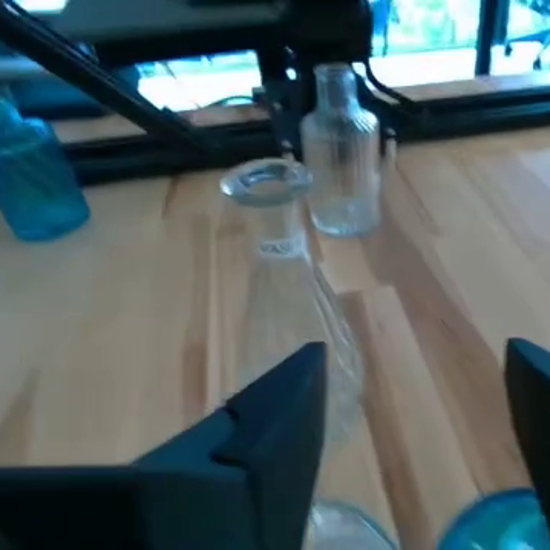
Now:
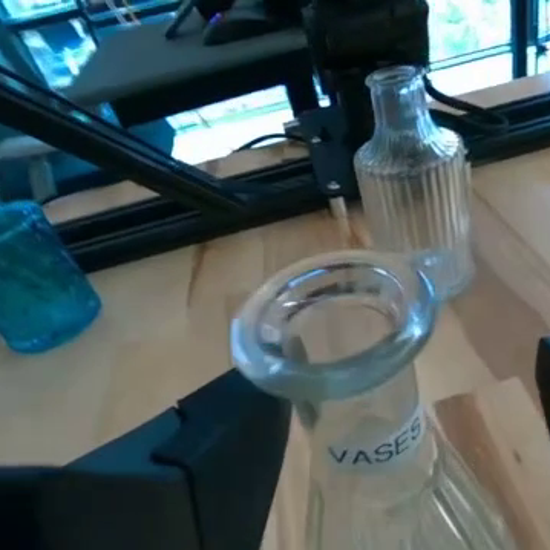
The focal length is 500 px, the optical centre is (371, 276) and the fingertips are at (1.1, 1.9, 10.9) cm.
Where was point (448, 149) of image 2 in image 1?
[367, 127]
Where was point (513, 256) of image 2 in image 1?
[411, 212]
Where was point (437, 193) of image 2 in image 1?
[358, 158]
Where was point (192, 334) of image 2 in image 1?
[165, 240]
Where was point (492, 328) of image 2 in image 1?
[384, 255]
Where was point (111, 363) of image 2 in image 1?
[98, 258]
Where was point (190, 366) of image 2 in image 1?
[163, 263]
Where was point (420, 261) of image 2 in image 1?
[342, 206]
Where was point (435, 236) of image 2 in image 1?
[354, 190]
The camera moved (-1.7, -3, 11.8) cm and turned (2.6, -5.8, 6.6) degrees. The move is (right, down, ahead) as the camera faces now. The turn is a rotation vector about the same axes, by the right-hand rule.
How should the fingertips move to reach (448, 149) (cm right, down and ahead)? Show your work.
Same point in image 1: (367, 127)
Lens distortion: small
Corrected for the turn = (367, 127) rotated by (-2.6, 5.8, -6.6) degrees = (402, 150)
Parallax in x = 402 - 448 = -46 px
Pixels from centre = 402 - 371 = 31 px
Depth = (focal length × move right - pixels from centre × move ahead) / parallax = (500 × (-1.7) - 31 × 11.8) / (-46) = (-850 - 365.8) / (-46) = -1215.8 / (-46) = 26.4 cm
Right of the camera = (x - centre x) × depth / focal length = (448 - 371) × 26.4 / 500 = 4.1 cm
Down from the camera = (y - centre y) × depth / focal length = (149 - 276) × 26.4 / 500 = -6.7 cm
From the fingertips = (right, down, depth) - fingertips = (4.1, -6.7, 26.4) - (1.1, 1.9, 10.9) = (3.0, -8.6, 15.5) cm
If I closed now, would that point be between the fingertips? no
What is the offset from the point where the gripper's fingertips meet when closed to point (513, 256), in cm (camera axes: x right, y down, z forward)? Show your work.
Same point in image 1: (411, 212)
Lens distortion: small
Corrected for the turn = (411, 212) rotated by (-2.6, 5.8, -6.6) degrees = (456, 227)
Parallax in x = 456 - 513 = -57 px
Pixels from centre = 456 - 371 = 85 px
Depth = (focal length × move right - pixels from centre × move ahead) / parallax = (500 × (-1.7) - 85 × 11.8) / (-57) = (-850 - 1003) / (-57) = -1853 / (-57) = 32.5 cm
Right of the camera = (x - centre x) × depth / focal length = (513 - 371) × 32.5 / 500 = 9.2 cm
Down from the camera = (y - centre y) × depth / focal length = (256 - 276) × 32.5 / 500 = -1.3 cm
From the fingertips = (right, down, depth) - fingertips = (9.2, -1.3, 32.5) - (1.1, 1.9, 10.9) = (8.1, -3.2, 21.6) cm
If I closed now, would that point be between the fingertips? no
